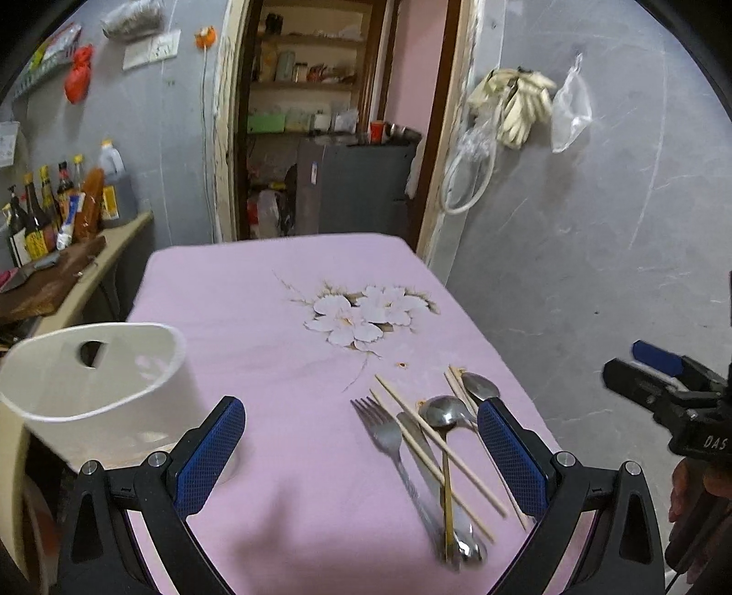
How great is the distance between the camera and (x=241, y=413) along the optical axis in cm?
10.3

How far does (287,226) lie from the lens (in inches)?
68.34

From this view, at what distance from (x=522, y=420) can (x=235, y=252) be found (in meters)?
0.483

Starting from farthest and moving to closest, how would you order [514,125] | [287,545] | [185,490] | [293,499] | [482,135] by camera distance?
[482,135]
[514,125]
[293,499]
[287,545]
[185,490]

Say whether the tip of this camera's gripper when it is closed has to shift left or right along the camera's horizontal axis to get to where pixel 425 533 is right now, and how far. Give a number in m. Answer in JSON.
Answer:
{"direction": "right", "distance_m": 0.049}

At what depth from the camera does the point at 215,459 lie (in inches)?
3.07

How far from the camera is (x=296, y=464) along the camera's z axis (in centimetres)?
20.5

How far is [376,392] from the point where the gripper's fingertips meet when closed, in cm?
14.7

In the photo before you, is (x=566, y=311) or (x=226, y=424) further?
(x=566, y=311)

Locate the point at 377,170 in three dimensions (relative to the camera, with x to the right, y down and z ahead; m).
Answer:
(0.072, -0.663, 1.133)

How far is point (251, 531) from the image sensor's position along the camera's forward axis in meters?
0.152

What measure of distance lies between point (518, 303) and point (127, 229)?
1.135m

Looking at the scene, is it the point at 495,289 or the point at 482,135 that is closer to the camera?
the point at 482,135

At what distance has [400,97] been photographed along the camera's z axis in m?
1.275

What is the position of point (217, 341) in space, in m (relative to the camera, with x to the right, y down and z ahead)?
(-0.167, 0.026, 0.295)

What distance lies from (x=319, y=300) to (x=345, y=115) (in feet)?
5.999

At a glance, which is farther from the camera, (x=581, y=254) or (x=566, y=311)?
(x=566, y=311)

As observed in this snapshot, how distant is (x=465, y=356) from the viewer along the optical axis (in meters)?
0.323

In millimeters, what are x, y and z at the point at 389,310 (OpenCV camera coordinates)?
(37, -12, 381)

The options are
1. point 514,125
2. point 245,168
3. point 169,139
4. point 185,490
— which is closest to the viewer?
point 185,490

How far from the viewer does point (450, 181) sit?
83.8cm

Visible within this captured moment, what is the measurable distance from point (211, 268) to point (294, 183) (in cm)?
138.1

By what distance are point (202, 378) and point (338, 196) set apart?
3.548 feet

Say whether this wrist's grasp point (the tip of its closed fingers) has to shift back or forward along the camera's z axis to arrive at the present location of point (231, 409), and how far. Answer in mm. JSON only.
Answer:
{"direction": "back", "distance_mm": 36}

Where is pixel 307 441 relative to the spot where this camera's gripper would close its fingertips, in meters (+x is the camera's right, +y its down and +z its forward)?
(-0.046, 0.070, 0.092)

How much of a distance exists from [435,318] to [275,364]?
219 millimetres

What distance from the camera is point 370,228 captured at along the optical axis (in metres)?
1.317
